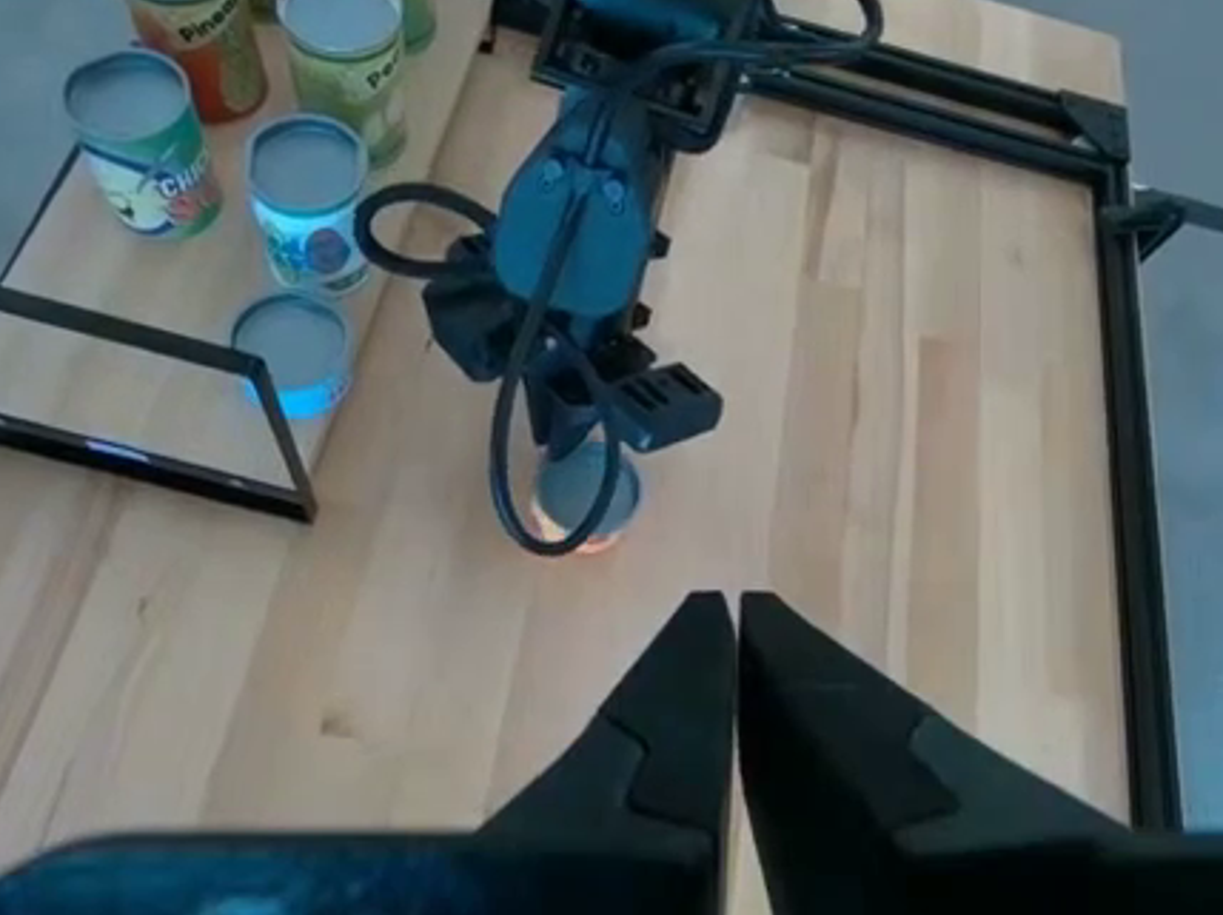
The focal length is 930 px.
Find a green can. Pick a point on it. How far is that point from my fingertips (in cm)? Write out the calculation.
Where the fingertips would meet: at (722, 628), depth ≈ 10.9 cm
Green can: at (352, 4), depth ≈ 51.5 cm
Forward = object depth - fingertip depth = 51.5 - 10.9 = 40.6 cm
Right of the fingertips ≈ -16.7 cm
Down from the fingertips ≈ -28.0 cm
Straight-line distance = √(forward² + right² + down²) = √(40.6² + (-16.7)² + (-28.0)²) = 52.1 cm
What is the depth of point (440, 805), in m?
0.49
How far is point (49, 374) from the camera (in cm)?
49.9
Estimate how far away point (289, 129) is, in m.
0.49
